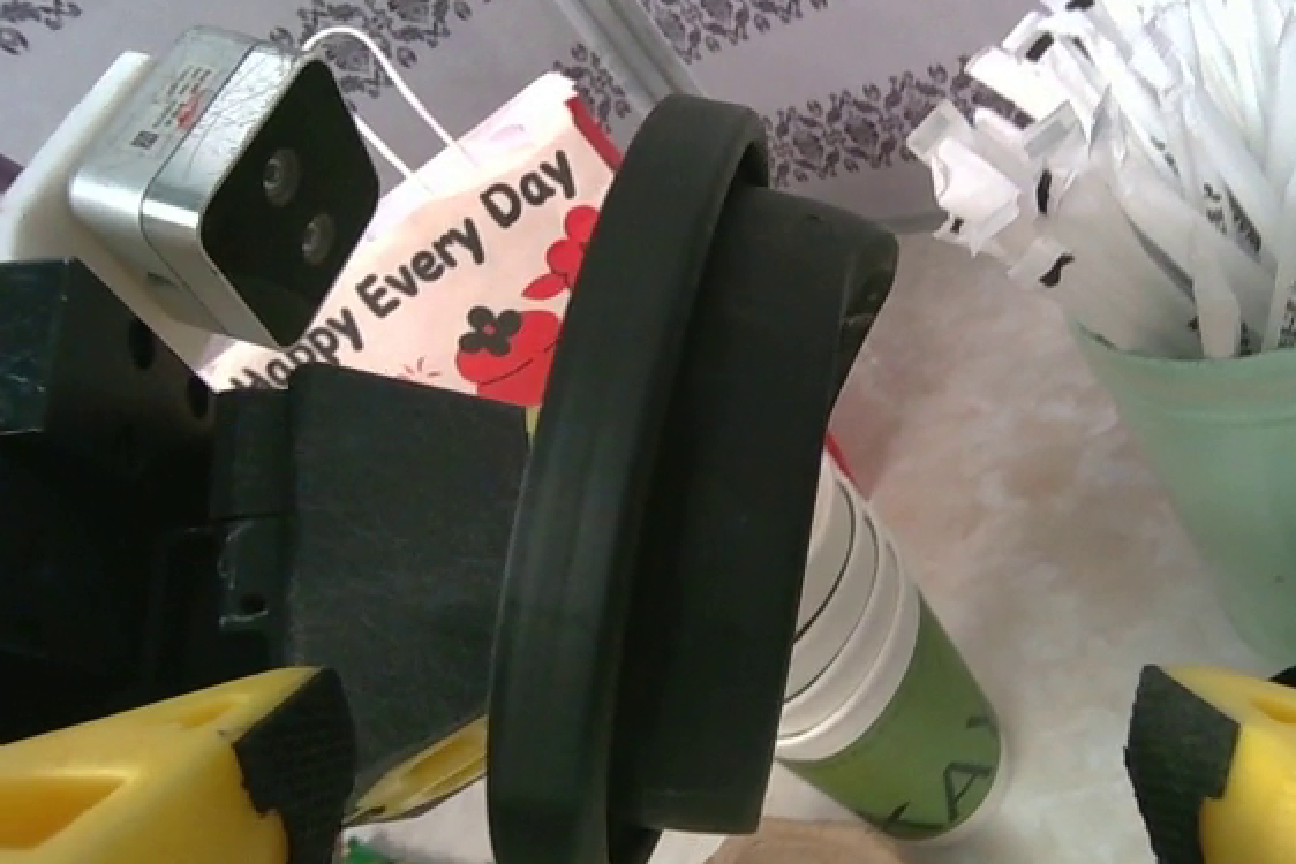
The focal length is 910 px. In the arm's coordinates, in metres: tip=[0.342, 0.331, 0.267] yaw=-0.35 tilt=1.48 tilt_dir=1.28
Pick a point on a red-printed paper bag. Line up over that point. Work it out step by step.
Red-printed paper bag: at (462, 293)
Spot straight below the gripper: (744, 713)
Gap right in the picture ≈ -0.160 m
Gap up in the picture ≈ 0.300 m
Picture right, in the arm's axes = (cos(yaw), sin(yaw)) = (cos(-0.35), sin(-0.35)) = (0.939, -0.343)
Picture up, in the arm's axes = (-sin(yaw), cos(yaw)) = (0.343, 0.939)
Move = gap right · picture right + gap up · picture up = -0.160 · (0.939, -0.343) + 0.300 · (0.343, 0.939) = (-0.047, 0.337) m
Goal = tip + move = (0.342, 0.331) + (-0.047, 0.337) = (0.295, 0.668) m
Distance to move = √((-0.047)² + 0.337²) = 0.340 m
Lined up already (within 0.02 m)? 0.340 ≥ 0.02, so no
